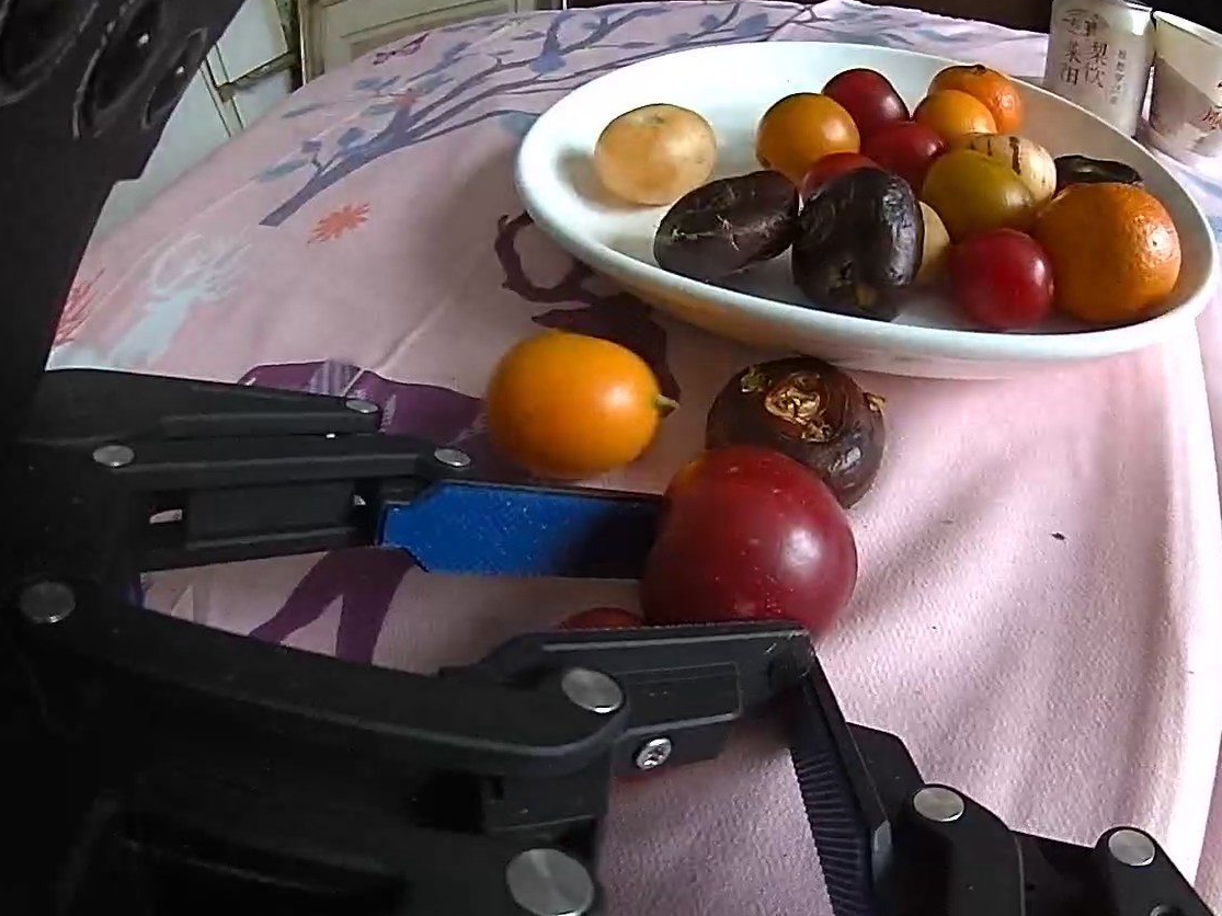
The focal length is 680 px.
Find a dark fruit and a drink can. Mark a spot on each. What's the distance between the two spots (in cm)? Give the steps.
Dark fruit: pixel (804, 410), depth ≈ 14.5 cm
Drink can: pixel (1097, 54), depth ≈ 25.0 cm
Offset in the image plane ≈ 30.7 cm
Depth offset = 25.0 − 14.5 = 10.5 cm
Straight-line distance = √(offset in the image plane² + depth offset²) = √(30.7² + 10.5²) = 32.4 cm
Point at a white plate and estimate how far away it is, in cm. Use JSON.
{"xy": [731, 83], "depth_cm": 27.8}
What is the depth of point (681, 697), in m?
0.087
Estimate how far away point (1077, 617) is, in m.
0.127
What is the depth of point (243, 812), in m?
0.044
